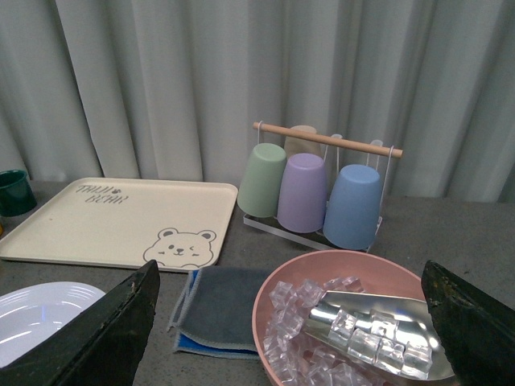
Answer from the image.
In the end effector frame, the vertical misalignment between the approach axis and the pink ice bowl at (269, 320) is 8.4 inches down.
The gripper is lined up with the plate at (40, 317) once it moves 11.4 inches to the left and 10.6 inches down.
The axial distance from the jaws to the plate at (40, 317) is 7.9 inches.
